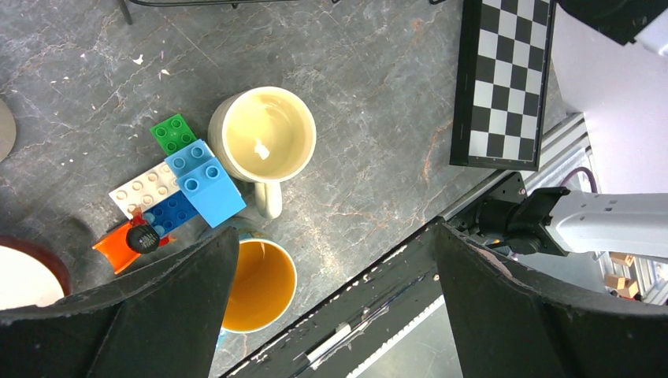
<question>To be centred horizontally in the shot, must the green toy block at pixel <172, 134> move to the right or to the left?</question>
<answer>Right</answer>
<question>How should the green toy block at pixel <172, 134> be displaced, using the camera's left/right, up/down and forward/back directions, so that it sits where the pale yellow cup at pixel <263, 124> is? A rough figure will do.</question>
<answer>Right: 7 cm, up: 2 cm, forward: 7 cm</answer>
